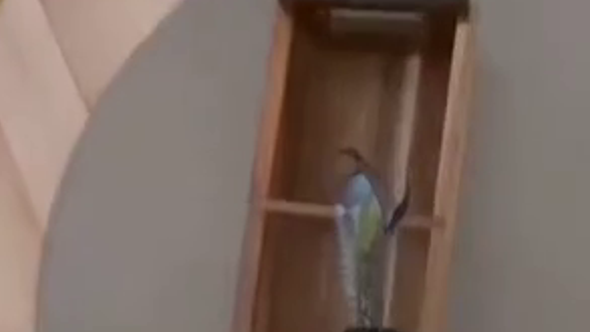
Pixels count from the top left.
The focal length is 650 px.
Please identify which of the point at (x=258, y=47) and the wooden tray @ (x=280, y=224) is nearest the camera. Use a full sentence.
Between the point at (x=258, y=47) and the wooden tray @ (x=280, y=224), the one more in the foreground is the wooden tray @ (x=280, y=224).

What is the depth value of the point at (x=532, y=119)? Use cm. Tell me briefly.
The camera is separated from the point at (x=532, y=119) by 28.2cm.

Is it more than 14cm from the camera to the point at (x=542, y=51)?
Yep

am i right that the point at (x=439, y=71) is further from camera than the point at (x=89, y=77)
Nope

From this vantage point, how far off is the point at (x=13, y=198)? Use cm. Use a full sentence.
The camera sees the point at (x=13, y=198) at a depth of 33.4cm.

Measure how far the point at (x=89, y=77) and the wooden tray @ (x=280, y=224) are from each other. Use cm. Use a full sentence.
The segment joining the point at (x=89, y=77) and the wooden tray @ (x=280, y=224) has a length of 13.8cm.

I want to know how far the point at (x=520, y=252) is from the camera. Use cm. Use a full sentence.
As far as I can tell, the point at (x=520, y=252) is 27.3cm from the camera.

